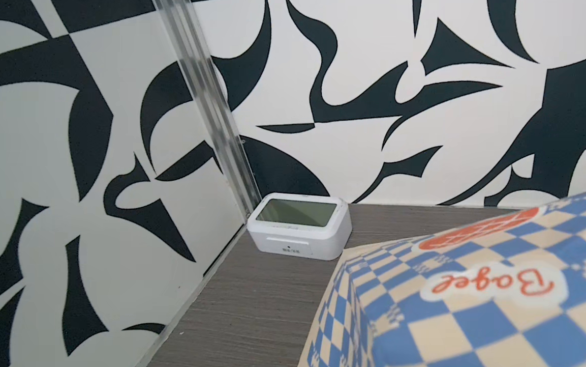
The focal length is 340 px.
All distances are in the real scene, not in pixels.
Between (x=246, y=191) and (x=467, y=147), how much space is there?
38.6 cm

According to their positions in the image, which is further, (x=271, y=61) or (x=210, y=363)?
(x=271, y=61)

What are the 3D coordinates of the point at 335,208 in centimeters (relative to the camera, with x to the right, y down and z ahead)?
(6.2, 3.2, 46.9)

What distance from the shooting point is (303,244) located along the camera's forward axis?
17.99 inches

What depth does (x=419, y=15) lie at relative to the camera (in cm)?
42.0

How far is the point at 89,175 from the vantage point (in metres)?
0.448

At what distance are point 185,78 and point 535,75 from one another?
1.614 ft

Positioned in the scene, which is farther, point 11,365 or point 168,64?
point 168,64

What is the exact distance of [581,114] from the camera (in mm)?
380

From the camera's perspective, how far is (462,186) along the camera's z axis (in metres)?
0.493

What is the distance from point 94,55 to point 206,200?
228mm

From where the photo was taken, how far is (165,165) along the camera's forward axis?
0.537 m

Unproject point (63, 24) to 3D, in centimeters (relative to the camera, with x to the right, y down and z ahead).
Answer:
(-22.5, -14.9, 43.2)

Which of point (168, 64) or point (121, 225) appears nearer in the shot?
point (121, 225)

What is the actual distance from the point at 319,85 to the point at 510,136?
28.5cm

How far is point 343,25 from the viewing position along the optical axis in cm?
46.5

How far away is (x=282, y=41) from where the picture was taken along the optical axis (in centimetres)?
51.3

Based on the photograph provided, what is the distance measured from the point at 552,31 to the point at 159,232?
1.848 feet

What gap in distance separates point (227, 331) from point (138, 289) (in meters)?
0.148

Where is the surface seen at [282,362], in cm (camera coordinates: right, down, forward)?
(-0.9, 17.5, 35.6)

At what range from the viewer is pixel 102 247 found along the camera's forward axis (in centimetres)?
45.7
